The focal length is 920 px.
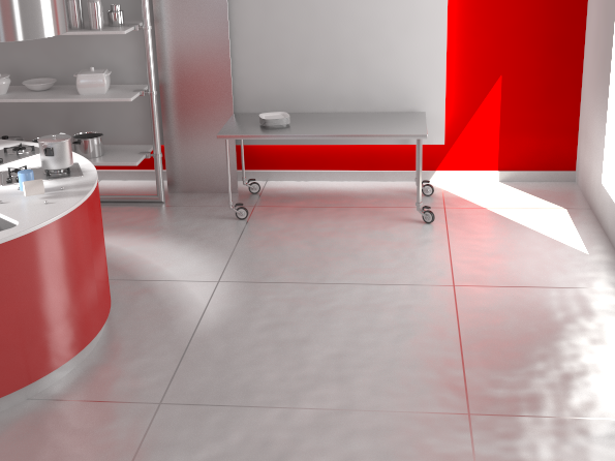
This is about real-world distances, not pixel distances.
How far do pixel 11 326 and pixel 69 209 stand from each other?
0.66 m

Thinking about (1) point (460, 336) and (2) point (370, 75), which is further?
(2) point (370, 75)

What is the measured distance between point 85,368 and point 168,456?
1.00m

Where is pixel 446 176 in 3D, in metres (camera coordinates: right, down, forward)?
(1.17, -0.46, 7.79)

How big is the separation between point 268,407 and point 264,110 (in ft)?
11.5

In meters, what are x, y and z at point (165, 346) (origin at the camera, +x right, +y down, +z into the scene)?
(-0.79, 0.65, 5.09)

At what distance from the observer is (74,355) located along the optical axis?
482 centimetres

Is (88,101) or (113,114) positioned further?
(113,114)

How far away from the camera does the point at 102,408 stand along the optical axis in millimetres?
4498

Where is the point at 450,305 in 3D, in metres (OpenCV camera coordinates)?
(0.85, 0.45, 5.50)

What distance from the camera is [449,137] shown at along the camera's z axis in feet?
25.2

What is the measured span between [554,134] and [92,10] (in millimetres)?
3827

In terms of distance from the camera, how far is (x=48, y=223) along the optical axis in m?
4.48

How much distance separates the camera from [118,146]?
7.60 metres

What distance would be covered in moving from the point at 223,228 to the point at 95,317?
198cm

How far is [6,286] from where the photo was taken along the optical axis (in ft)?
14.2

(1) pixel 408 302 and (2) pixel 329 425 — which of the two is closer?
(2) pixel 329 425

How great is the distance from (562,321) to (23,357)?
2952 millimetres

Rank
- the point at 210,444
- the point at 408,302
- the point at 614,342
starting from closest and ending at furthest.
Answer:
the point at 210,444, the point at 614,342, the point at 408,302

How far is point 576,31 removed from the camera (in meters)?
7.29

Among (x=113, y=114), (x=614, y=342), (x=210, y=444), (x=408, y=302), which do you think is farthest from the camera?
(x=113, y=114)

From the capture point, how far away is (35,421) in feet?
14.5

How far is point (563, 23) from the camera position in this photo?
23.9 feet
